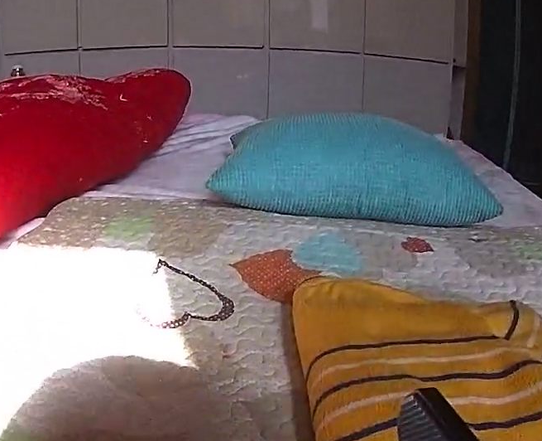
If I'm looking through this camera, how far away is the point at (379, 53)?
(A) 1.5 m
(B) 4.8 m
(C) 2.2 m
(D) 3.3 m
C
Checking: how far is the point at (462, 389) from my camera right now?
(A) 0.7 m
(B) 0.3 m
B
From the camera, how far is the point at (247, 268)?
(A) 0.2 m
(B) 0.1 m
(C) 0.6 m
(D) 0.3 m
C
